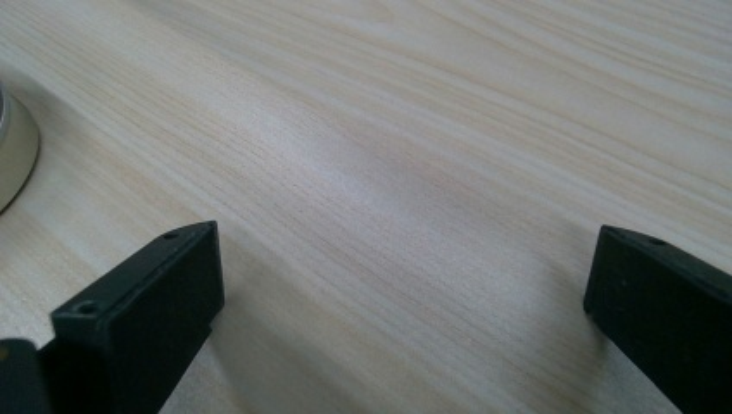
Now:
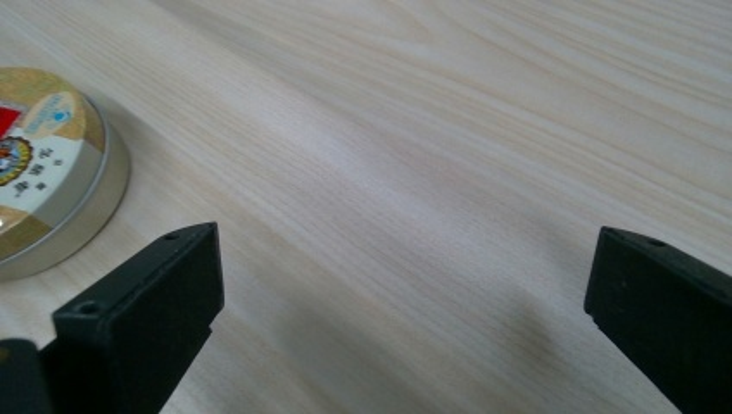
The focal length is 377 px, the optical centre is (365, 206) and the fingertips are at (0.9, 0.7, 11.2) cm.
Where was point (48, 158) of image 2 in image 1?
out of view
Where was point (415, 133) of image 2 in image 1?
[371, 113]
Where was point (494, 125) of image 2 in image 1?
[459, 105]
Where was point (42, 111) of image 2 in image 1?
out of view
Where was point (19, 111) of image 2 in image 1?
out of view
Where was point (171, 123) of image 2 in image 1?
[95, 102]
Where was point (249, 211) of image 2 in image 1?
[177, 198]
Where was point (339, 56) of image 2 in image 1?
[290, 34]
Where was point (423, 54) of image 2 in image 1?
[383, 33]
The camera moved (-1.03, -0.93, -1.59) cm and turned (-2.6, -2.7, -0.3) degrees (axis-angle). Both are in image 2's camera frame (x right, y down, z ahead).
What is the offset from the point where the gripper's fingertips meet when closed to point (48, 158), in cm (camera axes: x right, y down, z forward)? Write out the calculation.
Same point in image 1: out of view, so can't triangulate
Depth by eye ≈ 11.1 cm
Right of the camera = (x − centre x) × depth / focal length = (48 − 365) × 11.1 / 377 = -9.3 cm
Down from the camera = (y − centre y) × depth / focal length = (158 − 206) × 11.1 / 377 = -1.4 cm
From the fingertips = (right, down, depth) − fingertips = (-9.3, -1.4, 11.1) − (0.9, 0.7, 11.2) = (-10.2, -2.1, -0.1) cm
Would closing now pinch that exact spot? no
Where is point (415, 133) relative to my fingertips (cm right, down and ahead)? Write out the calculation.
Same point in image 1: (371, 113)
Lens distortion: small
Without the rotation = (371, 113) rotated by (2.6, 2.7, 0.3) degrees = (390, 95)
Disparity in y = 95 − 133 = -38 px
Pixels from centre = 95 − 206 = -111 px
Depth = (focal length × move down − pixels from centre × move ahead) / disparity = (377 × (-0.93) − (-111) × (-1.59)) / (-38) = (-350.61 − 176.49) / (-38) = -527.1 / (-38) = 13.9 cm
Right of the camera = (x − centre x) × depth / focal length = (415 − 365) × 13.9 / 377 = 1.8 cm
Down from the camera = (y − centre y) × depth / focal length = (133 − 206) × 13.9 / 377 = -2.7 cm
From the fingertips = (right, down, depth) − fingertips = (1.8, -2.7, 13.9) − (0.9, 0.7, 11.2) = (0.9, -3.4, 2.7) cm
Would closing now pinch that exact spot? no
